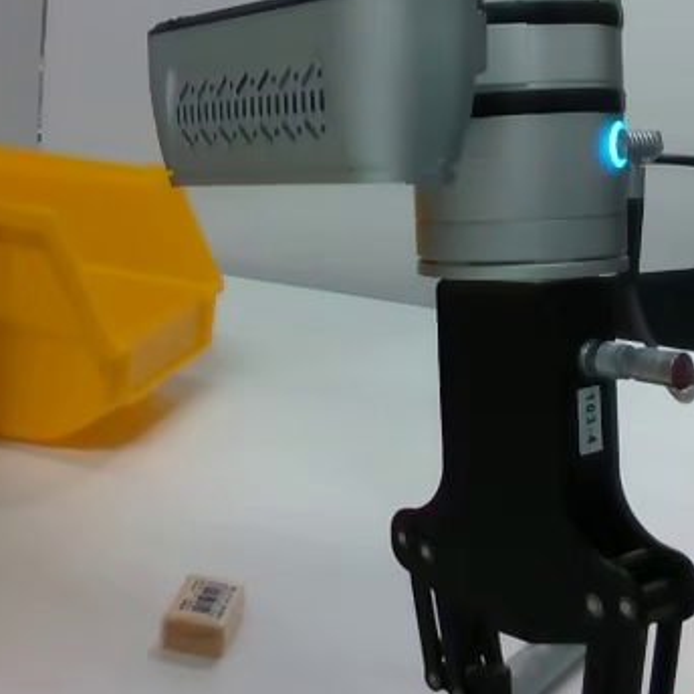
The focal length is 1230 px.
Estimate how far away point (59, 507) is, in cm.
52.7
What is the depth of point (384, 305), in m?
0.879
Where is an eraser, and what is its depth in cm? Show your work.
Position in the image: (204, 612)
Edges: (194, 654), (212, 579)
Span in the image = sqrt((212 - 194)**2 + (654 - 579)**2) = 77 px
True span ~ 2.9 cm
Depth = focal length * true span / span in the image = 1230 * 2.9 / 77 = 46.3 cm
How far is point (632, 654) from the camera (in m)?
0.290
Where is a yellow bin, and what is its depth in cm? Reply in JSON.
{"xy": [67, 277], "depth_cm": 55.0}
